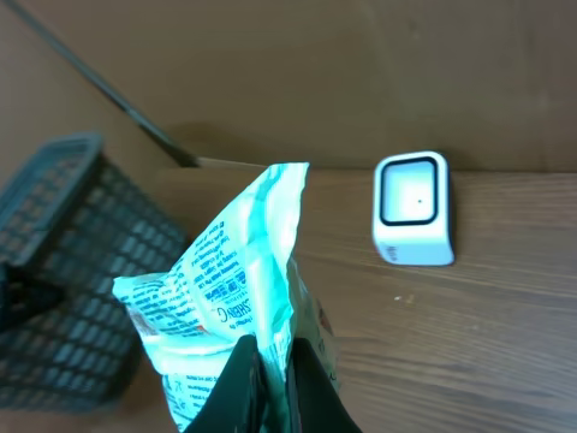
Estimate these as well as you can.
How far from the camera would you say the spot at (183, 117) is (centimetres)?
79.7 cm.
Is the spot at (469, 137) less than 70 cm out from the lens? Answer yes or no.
Yes.
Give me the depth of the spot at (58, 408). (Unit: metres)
0.574 m.
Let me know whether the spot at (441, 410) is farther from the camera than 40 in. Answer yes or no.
No.
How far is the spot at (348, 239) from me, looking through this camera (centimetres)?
59.1 cm.
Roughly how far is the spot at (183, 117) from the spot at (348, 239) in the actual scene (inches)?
17.3 in.
